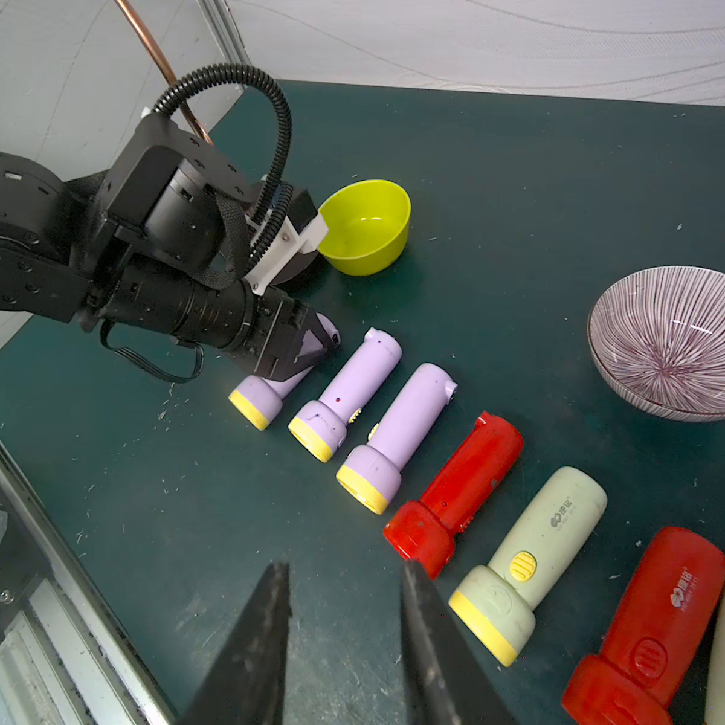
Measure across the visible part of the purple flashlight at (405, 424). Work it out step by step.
Actual size ≈ 12.3 cm
Edge pixels: (356, 498), (442, 370)
Size in pixels = sqrt((442 - 356)^2 + (498 - 370)^2) = 154 px
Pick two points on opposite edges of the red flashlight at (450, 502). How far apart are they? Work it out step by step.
Actual size ≈ 12.1 cm
Edge pixels: (405, 559), (512, 426)
Size in pixels = sqrt((512 - 405)^2 + (559 - 426)^2) = 171 px
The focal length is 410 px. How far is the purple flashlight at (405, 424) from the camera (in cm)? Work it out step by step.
Depth = focal length * actual size / size in pixels = 410 * 12.3 / 154 = 32.7 cm
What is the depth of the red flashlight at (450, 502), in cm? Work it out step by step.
Depth = focal length * actual size / size in pixels = 410 * 12.1 / 171 = 29.0 cm
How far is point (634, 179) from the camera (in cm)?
43.0
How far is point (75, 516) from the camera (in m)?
0.42
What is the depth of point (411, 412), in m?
0.34
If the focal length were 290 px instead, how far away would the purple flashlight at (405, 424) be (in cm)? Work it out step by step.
Depth = focal length * actual size / size in pixels = 290 * 12.3 / 154 = 23.2 cm
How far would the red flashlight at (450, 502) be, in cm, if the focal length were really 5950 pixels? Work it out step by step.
Depth = focal length * actual size / size in pixels = 5950 * 12.1 / 171 = 421.0 cm
